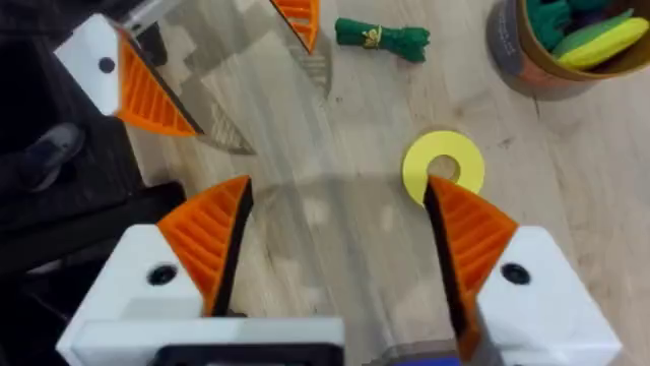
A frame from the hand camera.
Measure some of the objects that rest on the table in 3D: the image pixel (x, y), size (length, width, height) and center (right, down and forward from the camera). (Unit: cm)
1. green vegetable bundle: [408, 43]; [9.7, 3.2, 2.8]; [6.0, -15.1, 39.5] cm

